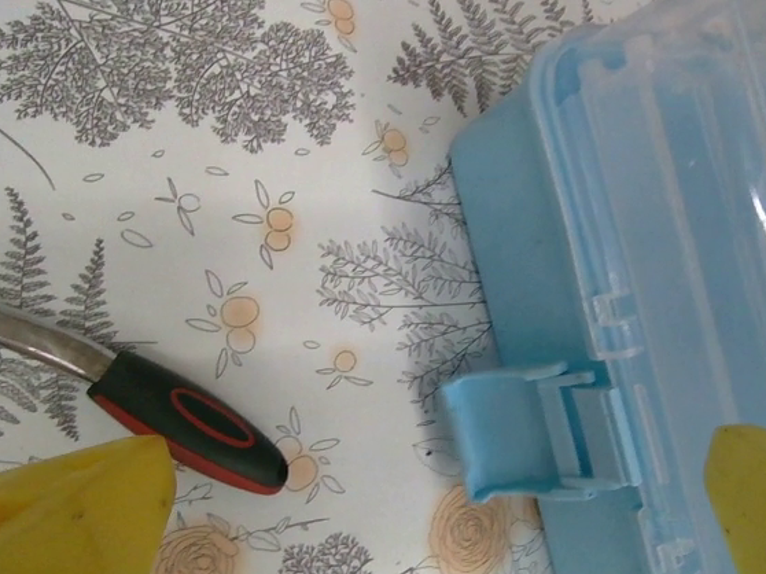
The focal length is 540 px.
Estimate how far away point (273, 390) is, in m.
0.190
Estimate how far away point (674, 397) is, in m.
0.160
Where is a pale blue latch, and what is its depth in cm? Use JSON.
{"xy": [541, 431], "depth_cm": 20.4}
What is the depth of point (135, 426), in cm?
15.2
